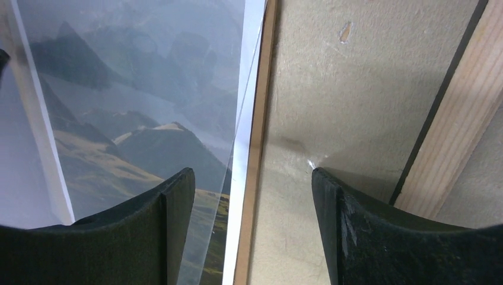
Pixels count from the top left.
Is the gripper more to the left than the frame strip located at (466, 113) is? Reply YES or NO.
YES.
